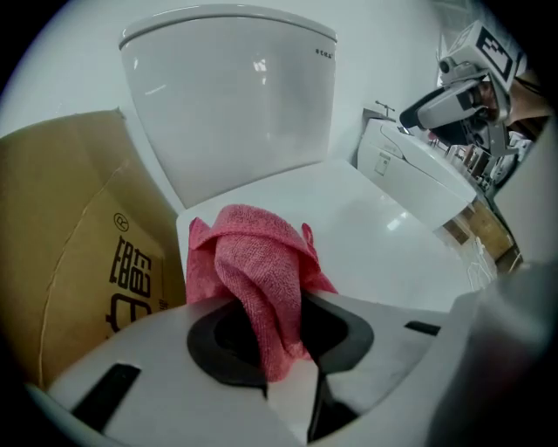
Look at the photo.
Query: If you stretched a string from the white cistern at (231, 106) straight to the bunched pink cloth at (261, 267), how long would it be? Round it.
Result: roughly 22 cm
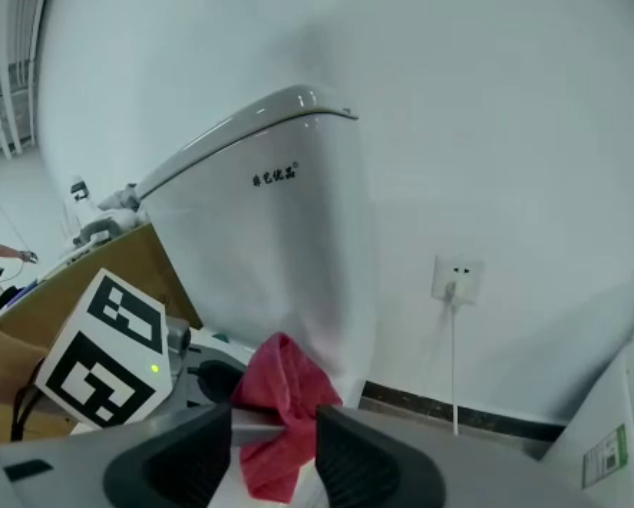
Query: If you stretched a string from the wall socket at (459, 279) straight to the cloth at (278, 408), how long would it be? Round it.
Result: roughly 37 cm
